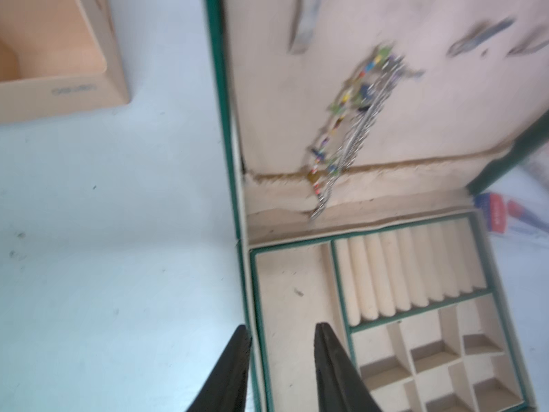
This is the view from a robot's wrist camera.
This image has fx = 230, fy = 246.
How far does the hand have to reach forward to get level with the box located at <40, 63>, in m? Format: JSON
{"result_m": 0.184}
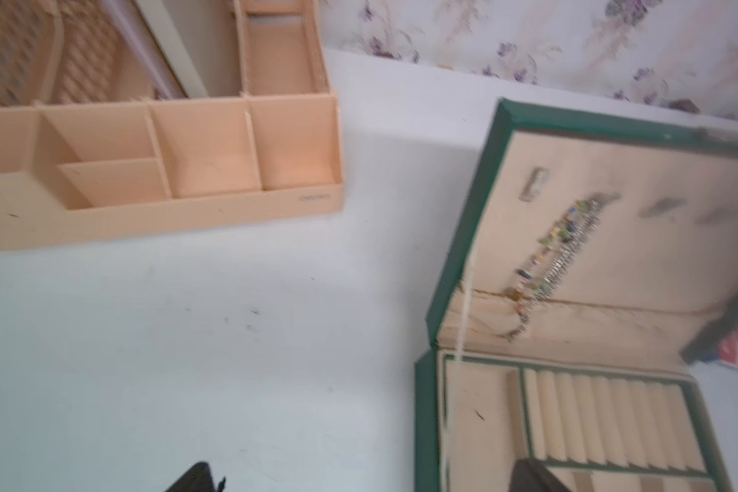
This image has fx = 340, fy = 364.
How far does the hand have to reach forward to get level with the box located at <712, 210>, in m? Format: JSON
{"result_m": 0.149}
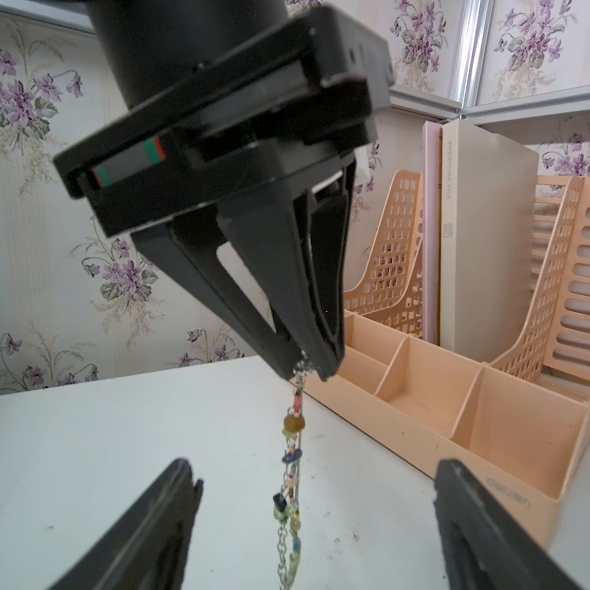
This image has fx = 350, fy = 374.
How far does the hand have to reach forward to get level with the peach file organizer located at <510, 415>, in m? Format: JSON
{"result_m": 0.171}
